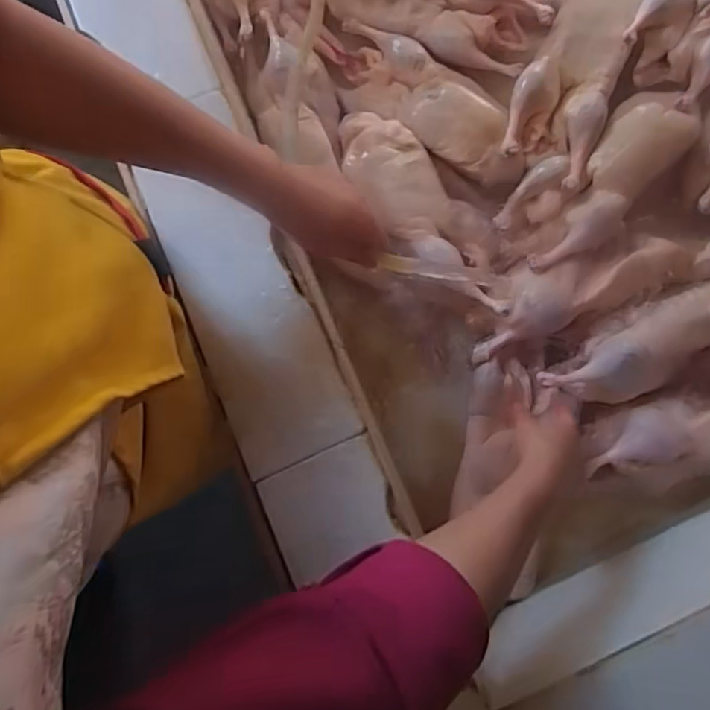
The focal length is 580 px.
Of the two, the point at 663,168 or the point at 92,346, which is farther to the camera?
the point at 663,168

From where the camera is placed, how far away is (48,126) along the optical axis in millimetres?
351

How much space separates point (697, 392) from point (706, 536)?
15.3 cm

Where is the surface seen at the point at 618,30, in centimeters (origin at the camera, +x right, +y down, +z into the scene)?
(31.3, -38.5, 60.9)

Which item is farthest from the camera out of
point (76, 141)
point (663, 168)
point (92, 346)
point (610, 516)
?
point (610, 516)

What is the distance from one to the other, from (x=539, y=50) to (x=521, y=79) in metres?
0.06

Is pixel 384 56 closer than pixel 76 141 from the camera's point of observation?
No

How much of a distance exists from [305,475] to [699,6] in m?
0.69

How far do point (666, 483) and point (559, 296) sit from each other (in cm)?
23.8

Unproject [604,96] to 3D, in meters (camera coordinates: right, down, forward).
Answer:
(0.295, -0.306, 0.618)

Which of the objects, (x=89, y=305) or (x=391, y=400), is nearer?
(x=89, y=305)

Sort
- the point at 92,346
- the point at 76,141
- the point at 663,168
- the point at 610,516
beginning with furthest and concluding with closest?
the point at 610,516 → the point at 663,168 → the point at 76,141 → the point at 92,346

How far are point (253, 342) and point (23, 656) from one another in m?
0.33

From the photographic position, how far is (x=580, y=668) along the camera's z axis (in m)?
0.49

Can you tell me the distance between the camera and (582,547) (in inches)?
26.46

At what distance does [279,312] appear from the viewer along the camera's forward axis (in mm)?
497

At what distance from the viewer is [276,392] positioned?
1.602ft

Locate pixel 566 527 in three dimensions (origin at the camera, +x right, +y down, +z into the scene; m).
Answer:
(0.252, 0.195, 0.694)

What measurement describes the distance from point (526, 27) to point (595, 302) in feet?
1.16

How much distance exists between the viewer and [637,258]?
23.80 inches

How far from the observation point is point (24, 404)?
0.22 m

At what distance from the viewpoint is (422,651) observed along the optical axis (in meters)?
0.31

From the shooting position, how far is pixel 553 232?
622 mm
